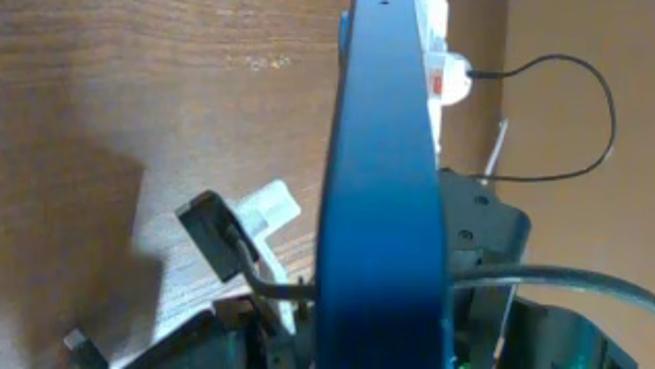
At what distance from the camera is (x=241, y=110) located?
0.446 m

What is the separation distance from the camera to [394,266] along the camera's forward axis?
0.222 ft

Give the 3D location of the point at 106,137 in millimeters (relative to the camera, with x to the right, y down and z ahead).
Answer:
(-111, -24, 352)

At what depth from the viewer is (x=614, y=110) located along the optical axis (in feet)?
3.139

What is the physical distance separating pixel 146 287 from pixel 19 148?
11.6 cm

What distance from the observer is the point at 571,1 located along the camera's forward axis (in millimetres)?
964

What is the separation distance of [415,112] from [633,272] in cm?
101.4

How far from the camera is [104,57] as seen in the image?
0.343 m

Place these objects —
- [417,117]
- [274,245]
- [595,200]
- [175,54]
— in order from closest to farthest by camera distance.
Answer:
[417,117] → [175,54] → [274,245] → [595,200]

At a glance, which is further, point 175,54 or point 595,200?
point 595,200

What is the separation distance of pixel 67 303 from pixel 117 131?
88 millimetres

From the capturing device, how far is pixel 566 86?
0.989 m

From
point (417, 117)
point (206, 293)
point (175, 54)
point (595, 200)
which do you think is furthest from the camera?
point (595, 200)

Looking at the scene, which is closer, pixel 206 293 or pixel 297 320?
pixel 297 320

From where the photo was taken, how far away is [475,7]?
864 millimetres

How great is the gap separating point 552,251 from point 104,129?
0.848m

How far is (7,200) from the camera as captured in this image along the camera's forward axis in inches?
12.14

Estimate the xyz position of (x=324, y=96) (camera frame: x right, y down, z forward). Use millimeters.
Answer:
(-2, -71, 541)

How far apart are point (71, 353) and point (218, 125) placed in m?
0.155

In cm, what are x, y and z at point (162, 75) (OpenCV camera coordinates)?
(-9.0, -6.1, 37.9)

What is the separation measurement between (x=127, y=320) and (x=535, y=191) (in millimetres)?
788

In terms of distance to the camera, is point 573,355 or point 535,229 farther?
point 535,229

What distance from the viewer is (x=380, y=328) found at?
66 millimetres
